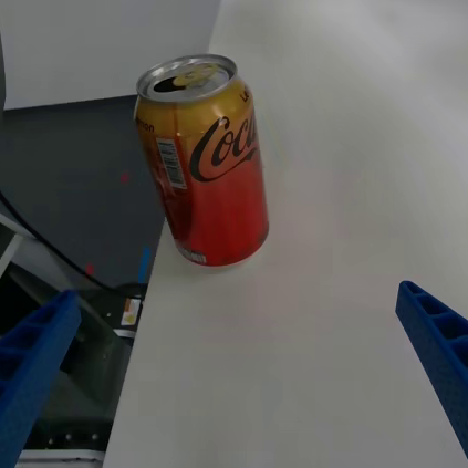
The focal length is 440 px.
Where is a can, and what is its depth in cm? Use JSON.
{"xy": [199, 135], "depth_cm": 22.5}
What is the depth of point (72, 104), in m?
2.42
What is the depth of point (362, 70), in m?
0.48
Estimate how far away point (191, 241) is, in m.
0.28
